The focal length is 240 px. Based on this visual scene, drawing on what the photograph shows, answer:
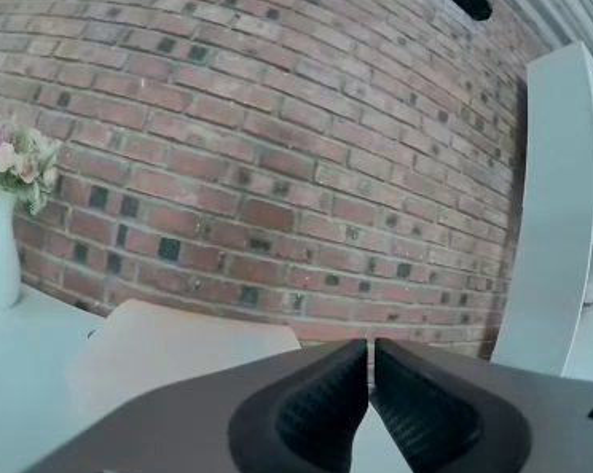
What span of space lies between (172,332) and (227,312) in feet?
0.477

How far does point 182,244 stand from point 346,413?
0.505 m

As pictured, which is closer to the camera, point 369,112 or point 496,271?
point 369,112

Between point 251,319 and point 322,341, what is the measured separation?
7.10 inches

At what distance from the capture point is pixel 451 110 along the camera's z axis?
599 mm

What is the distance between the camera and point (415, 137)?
1.915 feet

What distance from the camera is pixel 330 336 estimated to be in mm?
577

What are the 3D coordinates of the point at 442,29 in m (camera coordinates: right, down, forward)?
(0.464, -0.753, 0.578)

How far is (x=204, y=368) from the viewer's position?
32.7 cm

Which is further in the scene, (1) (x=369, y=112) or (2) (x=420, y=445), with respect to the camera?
(1) (x=369, y=112)

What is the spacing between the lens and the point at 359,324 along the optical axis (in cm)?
58.9

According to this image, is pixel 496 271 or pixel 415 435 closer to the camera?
pixel 415 435

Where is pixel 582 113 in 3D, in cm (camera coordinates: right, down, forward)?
(89.6, -41.2, 36.8)

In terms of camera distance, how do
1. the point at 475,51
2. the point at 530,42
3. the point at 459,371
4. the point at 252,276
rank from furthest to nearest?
the point at 530,42 → the point at 475,51 → the point at 252,276 → the point at 459,371

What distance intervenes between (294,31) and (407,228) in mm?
605

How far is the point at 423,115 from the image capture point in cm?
58.4

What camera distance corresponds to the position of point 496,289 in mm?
680

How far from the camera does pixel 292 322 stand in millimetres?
560

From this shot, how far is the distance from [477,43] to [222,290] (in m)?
1.223

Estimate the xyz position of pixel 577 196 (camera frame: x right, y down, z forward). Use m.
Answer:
(0.819, -0.113, 0.398)

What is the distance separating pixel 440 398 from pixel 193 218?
0.534m

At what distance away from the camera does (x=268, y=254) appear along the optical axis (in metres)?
0.542

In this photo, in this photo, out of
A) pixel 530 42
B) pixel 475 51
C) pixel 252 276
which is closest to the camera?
pixel 252 276
